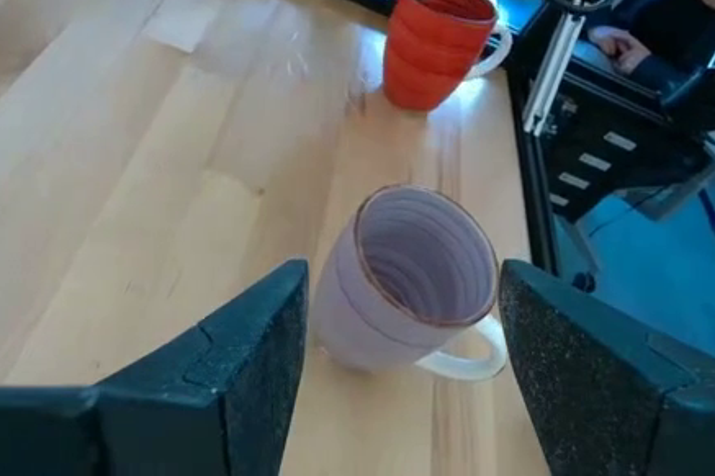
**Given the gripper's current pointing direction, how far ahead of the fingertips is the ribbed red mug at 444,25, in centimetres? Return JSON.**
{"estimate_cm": 37.3}

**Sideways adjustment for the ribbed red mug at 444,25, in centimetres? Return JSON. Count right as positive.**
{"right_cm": 6.5}

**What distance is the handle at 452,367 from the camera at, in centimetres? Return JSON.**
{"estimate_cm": 31.5}

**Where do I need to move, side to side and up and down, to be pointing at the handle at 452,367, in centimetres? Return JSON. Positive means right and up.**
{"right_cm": 4.8, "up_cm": -15.3}

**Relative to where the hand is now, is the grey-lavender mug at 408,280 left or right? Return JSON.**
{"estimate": "right"}

